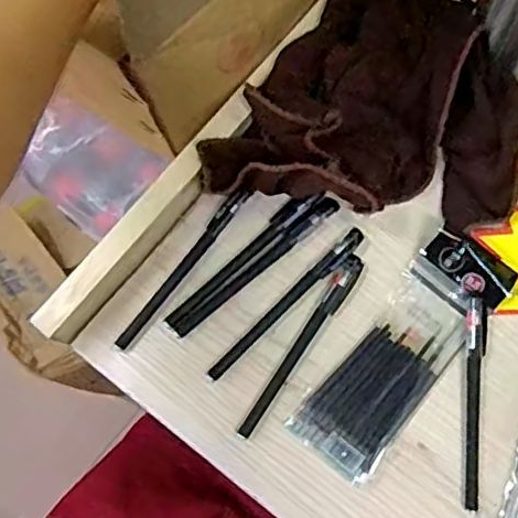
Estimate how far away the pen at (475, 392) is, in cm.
44.0
